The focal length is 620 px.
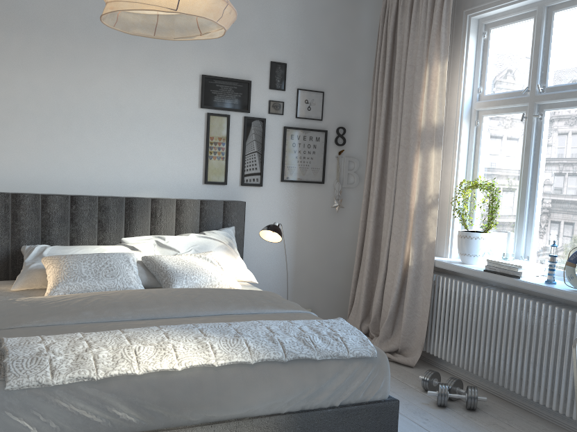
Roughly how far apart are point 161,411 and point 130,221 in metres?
2.11

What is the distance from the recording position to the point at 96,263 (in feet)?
11.3

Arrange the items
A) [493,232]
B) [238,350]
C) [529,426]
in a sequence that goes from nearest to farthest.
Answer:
1. [238,350]
2. [529,426]
3. [493,232]

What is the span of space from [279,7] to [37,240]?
235 cm

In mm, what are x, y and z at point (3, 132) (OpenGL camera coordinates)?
(-1766, 514, -3892)

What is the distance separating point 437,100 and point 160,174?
6.35ft

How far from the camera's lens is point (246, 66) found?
4499 millimetres

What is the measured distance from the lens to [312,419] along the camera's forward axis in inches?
95.9

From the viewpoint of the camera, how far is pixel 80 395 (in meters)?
2.06

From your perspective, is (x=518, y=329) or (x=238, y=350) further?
(x=518, y=329)

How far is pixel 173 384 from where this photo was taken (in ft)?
7.17

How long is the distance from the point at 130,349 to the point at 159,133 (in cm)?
233

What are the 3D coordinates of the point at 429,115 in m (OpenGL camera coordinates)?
(0.92, 0.66, -4.02)

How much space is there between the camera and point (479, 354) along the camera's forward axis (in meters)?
3.75

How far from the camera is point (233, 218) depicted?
4.38 meters

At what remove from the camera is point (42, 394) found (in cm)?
202

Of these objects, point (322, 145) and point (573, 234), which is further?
point (322, 145)

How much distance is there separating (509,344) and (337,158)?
2055 millimetres

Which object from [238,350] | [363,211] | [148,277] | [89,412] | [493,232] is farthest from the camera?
[363,211]

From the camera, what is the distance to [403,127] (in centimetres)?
424

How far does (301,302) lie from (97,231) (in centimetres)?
168

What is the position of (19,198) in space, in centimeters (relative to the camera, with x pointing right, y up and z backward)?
(-164, 10, -381)
